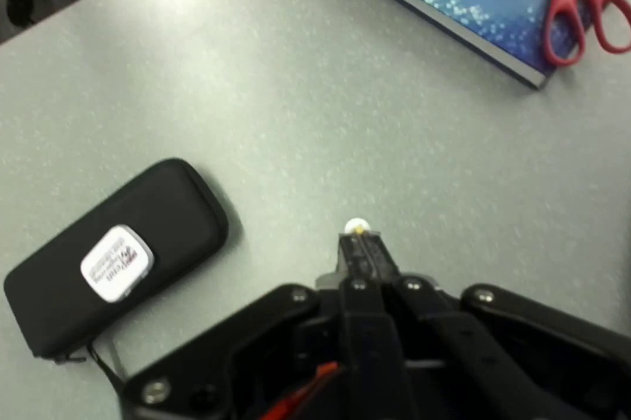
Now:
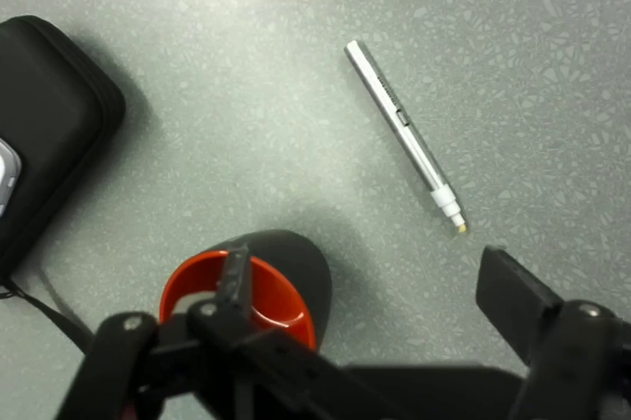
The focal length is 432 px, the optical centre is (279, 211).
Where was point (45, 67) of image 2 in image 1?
[191, 200]
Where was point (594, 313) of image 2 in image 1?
on the gripper
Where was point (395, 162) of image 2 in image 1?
hidden
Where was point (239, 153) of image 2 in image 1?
[306, 278]
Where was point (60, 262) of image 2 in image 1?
[133, 338]
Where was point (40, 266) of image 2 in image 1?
[112, 339]
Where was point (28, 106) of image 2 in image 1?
[171, 222]
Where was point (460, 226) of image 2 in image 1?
hidden
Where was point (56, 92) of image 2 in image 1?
[195, 217]
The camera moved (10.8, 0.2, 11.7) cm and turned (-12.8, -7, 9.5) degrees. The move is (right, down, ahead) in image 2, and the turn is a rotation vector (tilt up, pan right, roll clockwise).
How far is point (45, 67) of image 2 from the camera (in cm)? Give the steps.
In image 1: (191, 200)
Lens distortion: small
Corrected for the turn = (191, 200) rotated by (12.8, 7, -9.5) degrees = (235, 113)
Parallax in x = 235 - 45 = 190 px
Pixels from centre = 235 - 279 = -44 px
Depth = (focal length * move right - pixels from centre * move ahead) / parallax = (432 * 10.8 - (-44) * 11.7) / 190 = (4665.6 - (-514.8)) / 190 = 5180.4 / 190 = 27.3 cm
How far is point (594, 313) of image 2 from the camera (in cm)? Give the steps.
In image 1: it moves with the camera, so can't triangulate
Estimated depth ~ 11.3 cm
